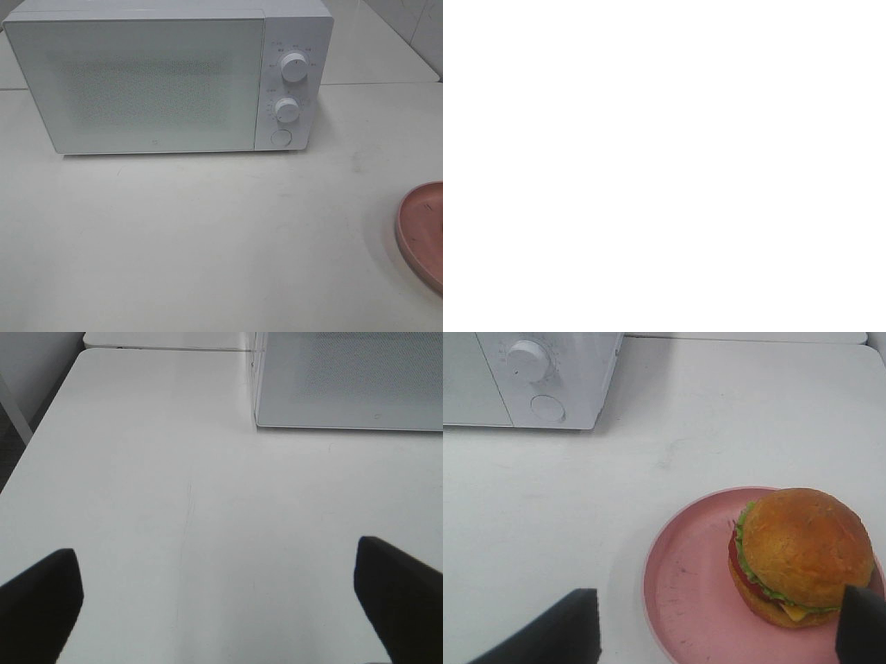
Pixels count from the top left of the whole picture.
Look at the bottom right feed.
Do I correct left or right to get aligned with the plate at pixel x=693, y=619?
Hmm, left.
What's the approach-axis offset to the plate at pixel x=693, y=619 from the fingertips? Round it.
Something like 21 cm.
